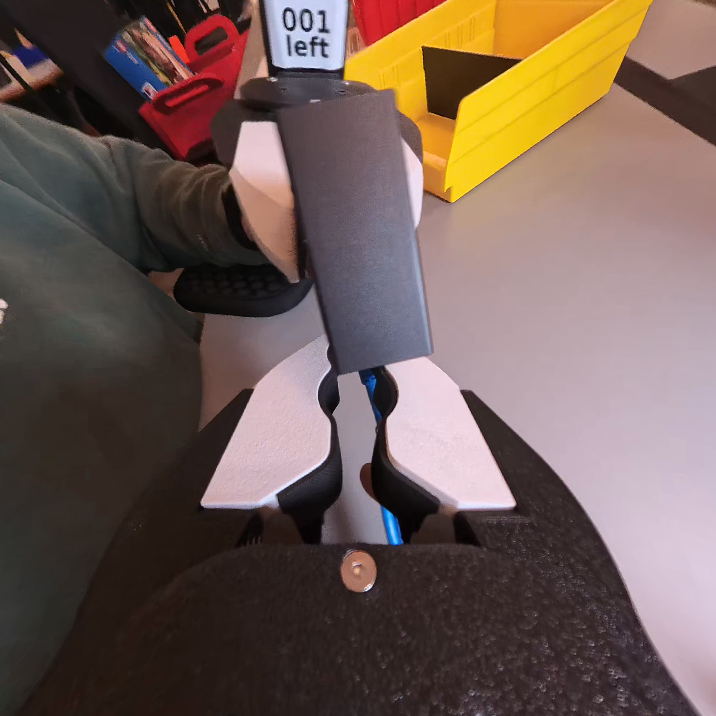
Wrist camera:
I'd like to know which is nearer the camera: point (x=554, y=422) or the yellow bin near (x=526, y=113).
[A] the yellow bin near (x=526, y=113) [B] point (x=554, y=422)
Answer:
B
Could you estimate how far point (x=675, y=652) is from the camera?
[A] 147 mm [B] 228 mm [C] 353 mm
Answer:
A
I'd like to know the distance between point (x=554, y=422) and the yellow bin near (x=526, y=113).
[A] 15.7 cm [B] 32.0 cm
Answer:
B
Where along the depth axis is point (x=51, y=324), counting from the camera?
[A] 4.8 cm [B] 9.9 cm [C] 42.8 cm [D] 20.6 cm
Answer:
D
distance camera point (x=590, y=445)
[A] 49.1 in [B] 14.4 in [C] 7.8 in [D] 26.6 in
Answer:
C
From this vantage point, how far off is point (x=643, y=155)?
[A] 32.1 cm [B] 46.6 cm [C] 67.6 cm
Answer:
A
